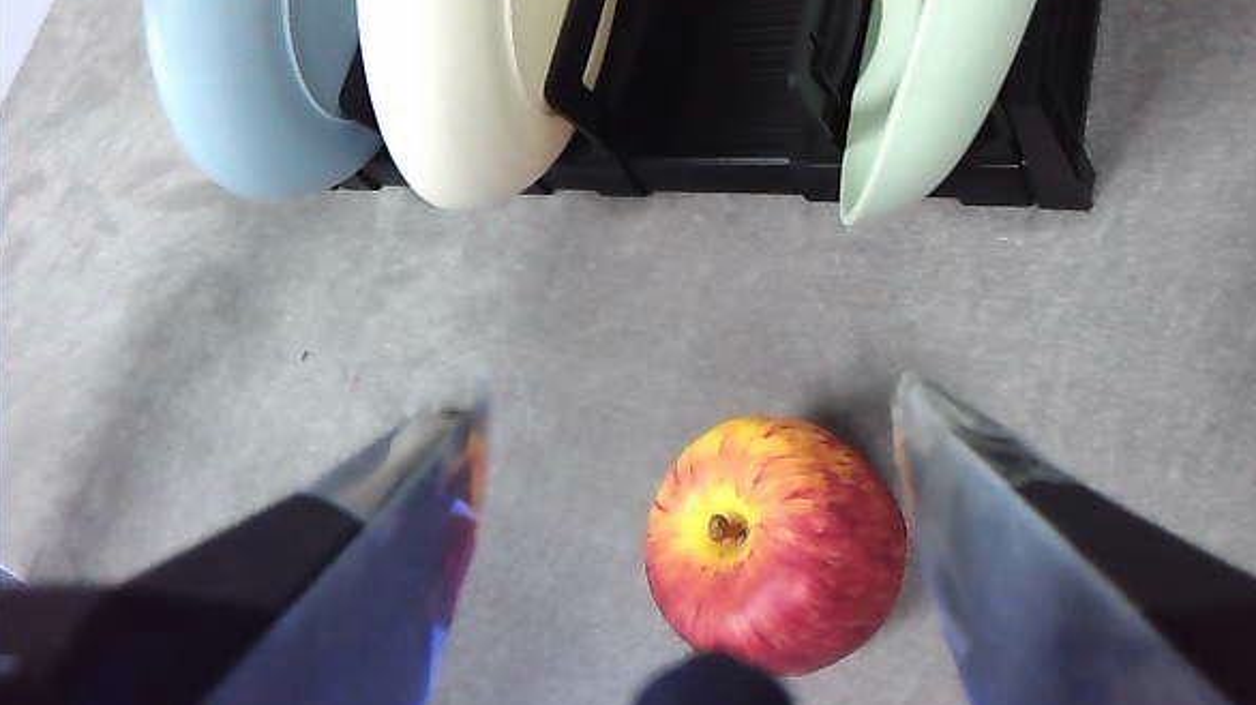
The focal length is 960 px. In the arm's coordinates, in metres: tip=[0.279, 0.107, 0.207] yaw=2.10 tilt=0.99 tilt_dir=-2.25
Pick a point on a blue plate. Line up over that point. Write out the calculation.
Blue plate: pixel (249, 16)
Spot straight below the gripper: (1004, 604)
Error right in the picture ≈ -0.210 m
Error up in the picture ≈ 0.192 m
Picture right, in the arm's axes = (cos(yaw), sin(yaw)) = (cos(2.10), sin(2.10)) = (-0.505, 0.863)
Picture up, in the arm's axes = (-sin(yaw), cos(yaw)) = (-0.863, -0.505)
Move = error right × picture right + error up × picture up = -0.210 × (-0.505, 0.863) + 0.192 × (-0.863, -0.505) = (-0.060, -0.278) m
New position = tip + move = (0.279, 0.107) + (-0.060, -0.278) = (0.219, -0.171) m
Distance to move = √((-0.060)² + (-0.278)²) = 0.284 m
Lined up to begin with (within 0.02 m)? 0.284 ≥ 0.02, so no
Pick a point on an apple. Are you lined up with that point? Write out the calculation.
Apple: pixel (779, 541)
Spot straight below the gripper: (1004, 604)
Error right in the picture ≈ -0.044 m
Error up in the picture ≈ 0.010 m
Picture right, in the arm's axes = (cos(yaw), sin(yaw)) = (cos(2.10), sin(2.10)) = (-0.505, 0.863)
Picture up, in the arm's axes = (-sin(yaw), cos(yaw)) = (-0.863, -0.505)
Move = error right × picture right + error up × picture up = -0.044 × (-0.505, 0.863) + 0.010 × (-0.863, -0.505) = (0.014, -0.043) m
New position = tip + move = (0.279, 0.107) + (0.014, -0.043) = (0.293, 0.064) m
Distance to move = √(0.014² + (-0.043)²) = 0.045 m
Lined up (within 0.02 m)? 0.045 ≥ 0.02, so no
